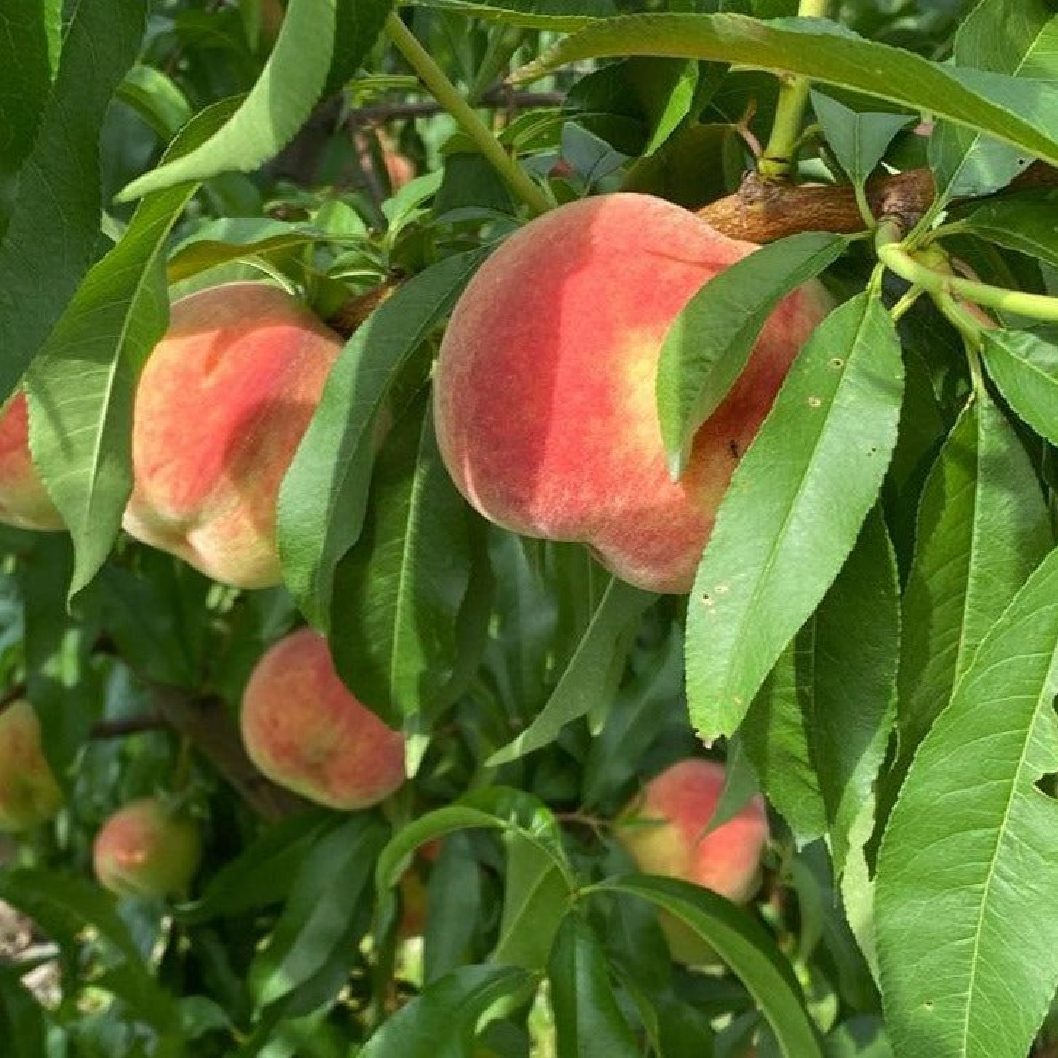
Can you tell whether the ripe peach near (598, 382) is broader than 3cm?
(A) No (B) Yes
B
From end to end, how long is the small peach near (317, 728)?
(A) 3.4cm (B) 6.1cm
B
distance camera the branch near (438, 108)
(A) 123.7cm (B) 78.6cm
B
